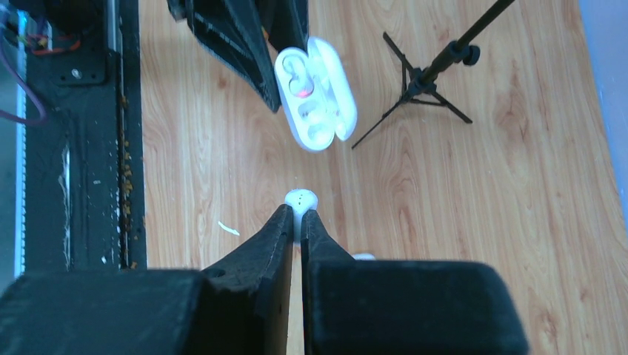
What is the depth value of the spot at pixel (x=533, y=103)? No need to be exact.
50 cm
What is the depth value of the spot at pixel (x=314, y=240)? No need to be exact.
10 cm
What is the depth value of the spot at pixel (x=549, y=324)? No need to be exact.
45 cm
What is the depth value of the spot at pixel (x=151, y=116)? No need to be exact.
45 cm
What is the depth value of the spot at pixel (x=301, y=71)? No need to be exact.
20 cm
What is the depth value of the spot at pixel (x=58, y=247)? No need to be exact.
41 cm
